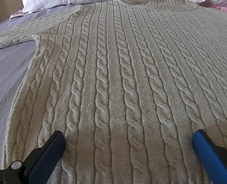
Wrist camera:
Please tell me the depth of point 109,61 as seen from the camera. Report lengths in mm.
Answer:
180
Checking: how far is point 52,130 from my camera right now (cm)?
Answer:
12.3
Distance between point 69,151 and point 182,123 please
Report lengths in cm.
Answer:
9.5
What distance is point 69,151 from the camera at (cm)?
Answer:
11.1
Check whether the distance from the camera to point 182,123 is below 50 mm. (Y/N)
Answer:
N.
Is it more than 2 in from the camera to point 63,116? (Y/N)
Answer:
Y.
